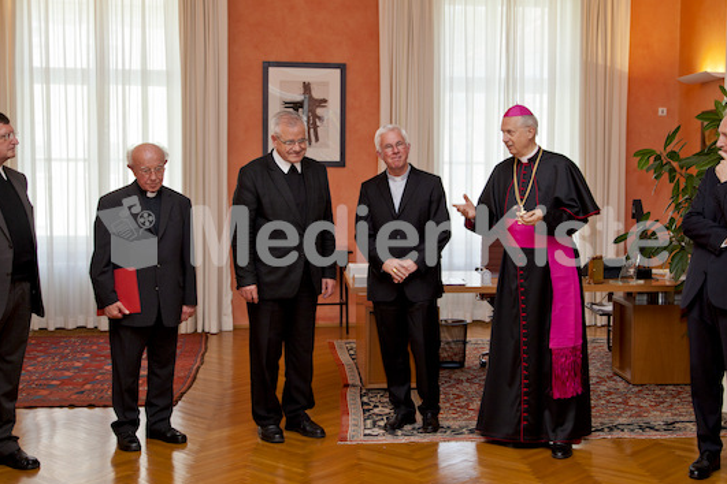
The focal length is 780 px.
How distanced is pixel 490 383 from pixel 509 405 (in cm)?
16

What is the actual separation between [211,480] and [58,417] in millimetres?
1590

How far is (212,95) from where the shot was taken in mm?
7779

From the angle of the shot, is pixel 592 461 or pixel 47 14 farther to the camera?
pixel 47 14

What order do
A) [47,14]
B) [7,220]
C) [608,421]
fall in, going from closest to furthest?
[7,220], [608,421], [47,14]

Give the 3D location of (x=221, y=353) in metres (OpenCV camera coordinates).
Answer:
(-1.25, 0.98, 6.92)

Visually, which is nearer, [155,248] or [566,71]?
[155,248]

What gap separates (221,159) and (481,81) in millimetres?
2806

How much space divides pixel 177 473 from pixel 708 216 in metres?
2.90

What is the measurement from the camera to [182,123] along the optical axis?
779 cm

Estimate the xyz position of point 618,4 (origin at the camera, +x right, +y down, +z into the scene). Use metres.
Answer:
(2.65, -2.48, 8.06)

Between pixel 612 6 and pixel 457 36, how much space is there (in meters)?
1.64

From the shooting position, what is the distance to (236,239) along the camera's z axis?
170 inches

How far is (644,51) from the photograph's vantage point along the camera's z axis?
8322 millimetres

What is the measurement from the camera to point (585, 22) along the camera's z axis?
804 centimetres

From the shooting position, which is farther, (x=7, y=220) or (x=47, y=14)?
(x=47, y=14)

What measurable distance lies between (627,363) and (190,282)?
3377 millimetres

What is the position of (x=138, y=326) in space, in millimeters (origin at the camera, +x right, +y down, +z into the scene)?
(-1182, 444, 4144)

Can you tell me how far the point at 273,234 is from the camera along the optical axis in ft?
14.1

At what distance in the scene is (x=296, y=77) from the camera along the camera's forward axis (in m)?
7.99

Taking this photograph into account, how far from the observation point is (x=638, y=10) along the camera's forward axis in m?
8.29

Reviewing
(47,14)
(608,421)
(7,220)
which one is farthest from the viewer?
(47,14)

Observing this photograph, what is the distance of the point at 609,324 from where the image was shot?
23.3 feet
